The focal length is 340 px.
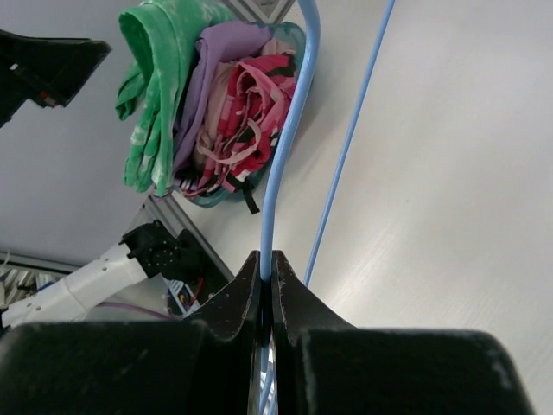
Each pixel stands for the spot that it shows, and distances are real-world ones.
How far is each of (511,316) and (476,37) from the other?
36.6 cm

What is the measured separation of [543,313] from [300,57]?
1.575 ft

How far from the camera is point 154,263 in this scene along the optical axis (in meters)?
0.563

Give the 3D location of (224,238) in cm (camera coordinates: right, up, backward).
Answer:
(-10.0, -5.3, -65.1)

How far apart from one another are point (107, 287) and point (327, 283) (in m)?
0.348

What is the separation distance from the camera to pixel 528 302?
339 millimetres

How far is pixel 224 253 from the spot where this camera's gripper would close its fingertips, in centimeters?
50.1

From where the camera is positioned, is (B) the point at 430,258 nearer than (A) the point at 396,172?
Yes

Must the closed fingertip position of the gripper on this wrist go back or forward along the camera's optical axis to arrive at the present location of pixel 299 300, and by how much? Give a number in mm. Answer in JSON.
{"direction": "back", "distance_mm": 59}

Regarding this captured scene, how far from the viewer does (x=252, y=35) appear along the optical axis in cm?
50.2

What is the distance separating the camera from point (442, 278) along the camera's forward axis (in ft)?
1.296

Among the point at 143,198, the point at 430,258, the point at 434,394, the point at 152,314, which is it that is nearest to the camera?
the point at 434,394

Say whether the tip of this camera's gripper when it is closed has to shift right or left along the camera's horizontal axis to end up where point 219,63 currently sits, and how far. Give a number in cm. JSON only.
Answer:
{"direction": "left", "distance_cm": 7.5}

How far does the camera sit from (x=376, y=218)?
470 mm

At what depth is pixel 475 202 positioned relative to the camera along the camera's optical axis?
0.397 metres

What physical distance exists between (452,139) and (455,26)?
0.596 feet

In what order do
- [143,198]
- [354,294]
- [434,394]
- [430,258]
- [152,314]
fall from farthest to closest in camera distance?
[143,198] > [152,314] > [354,294] > [430,258] > [434,394]

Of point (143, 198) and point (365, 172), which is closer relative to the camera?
point (365, 172)

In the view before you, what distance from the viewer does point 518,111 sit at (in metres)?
0.398

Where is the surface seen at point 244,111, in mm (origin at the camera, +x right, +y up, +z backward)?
(-48, 147, -505)

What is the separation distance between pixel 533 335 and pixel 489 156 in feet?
0.662

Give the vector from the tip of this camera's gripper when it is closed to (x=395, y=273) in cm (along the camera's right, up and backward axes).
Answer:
(15.5, -6.0, -28.2)

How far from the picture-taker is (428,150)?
0.452m

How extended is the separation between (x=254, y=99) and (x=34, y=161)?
0.496m

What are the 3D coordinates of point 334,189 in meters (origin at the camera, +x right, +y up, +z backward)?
(0.090, 0.032, -0.522)

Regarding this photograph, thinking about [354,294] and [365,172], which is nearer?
[354,294]

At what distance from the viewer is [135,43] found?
447 mm
